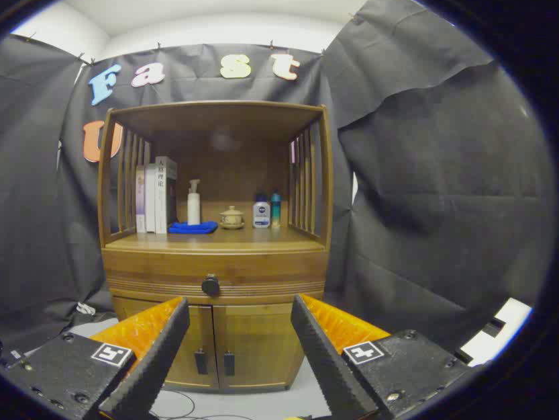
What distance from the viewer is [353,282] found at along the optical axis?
41.94 inches

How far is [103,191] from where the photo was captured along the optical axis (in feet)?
1.25

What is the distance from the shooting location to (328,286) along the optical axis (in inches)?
47.01

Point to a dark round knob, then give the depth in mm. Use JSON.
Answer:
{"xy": [211, 285], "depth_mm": 420}

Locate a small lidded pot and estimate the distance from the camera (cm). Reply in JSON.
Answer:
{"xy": [231, 218], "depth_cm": 72.3}

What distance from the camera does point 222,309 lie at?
0.45 meters

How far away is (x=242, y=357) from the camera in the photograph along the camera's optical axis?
18.60 inches

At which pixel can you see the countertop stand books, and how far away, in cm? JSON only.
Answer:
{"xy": [156, 196], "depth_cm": 58.4}

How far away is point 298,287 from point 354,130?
3.213 feet

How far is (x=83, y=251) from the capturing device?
83.6cm

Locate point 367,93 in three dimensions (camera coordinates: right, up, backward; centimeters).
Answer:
(46.7, 64.6, -84.9)

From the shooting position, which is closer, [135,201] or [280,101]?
[135,201]

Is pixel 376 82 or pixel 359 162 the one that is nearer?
pixel 376 82

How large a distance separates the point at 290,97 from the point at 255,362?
1482 millimetres

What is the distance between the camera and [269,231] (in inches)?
28.13

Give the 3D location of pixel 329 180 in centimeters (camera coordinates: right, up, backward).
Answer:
(11.7, 7.7, -48.4)

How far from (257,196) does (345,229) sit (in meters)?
0.65

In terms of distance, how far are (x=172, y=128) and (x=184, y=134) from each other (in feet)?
0.27

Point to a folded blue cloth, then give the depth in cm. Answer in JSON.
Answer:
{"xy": [193, 229], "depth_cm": 63.0}

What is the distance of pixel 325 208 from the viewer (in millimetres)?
500

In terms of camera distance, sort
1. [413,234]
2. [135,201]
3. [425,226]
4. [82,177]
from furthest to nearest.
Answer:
[82,177] > [413,234] > [425,226] > [135,201]
